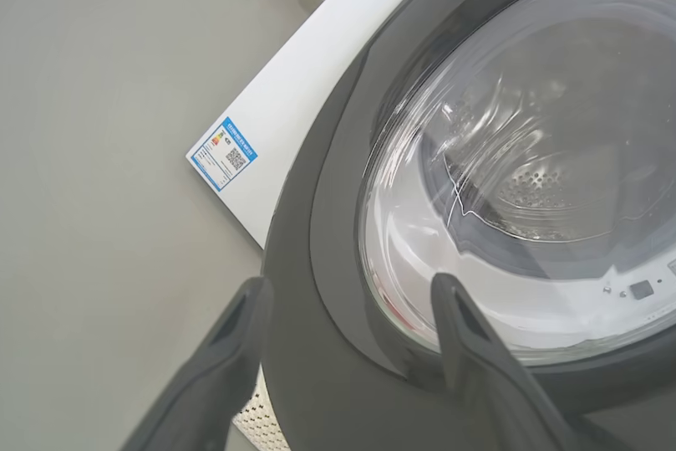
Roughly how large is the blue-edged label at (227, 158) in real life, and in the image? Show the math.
Physical size ≈ 7.6 cm
Opposite edges: (208, 137), (240, 172)
Size in the image = √((240 - 208)² + (172 - 137)²) = 47 px
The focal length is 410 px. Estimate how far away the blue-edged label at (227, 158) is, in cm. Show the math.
Distance from the camera = focal length · physical size / size in the image = 410 · 7.6 / 47 = 66.3 cm
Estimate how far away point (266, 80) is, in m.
0.573
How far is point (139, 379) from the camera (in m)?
0.461
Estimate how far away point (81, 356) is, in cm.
42.6
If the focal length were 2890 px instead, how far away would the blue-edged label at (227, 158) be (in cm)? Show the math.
Distance from the camera = focal length · physical size / size in the image = 2890 · 7.6 / 47 = 467.3 cm
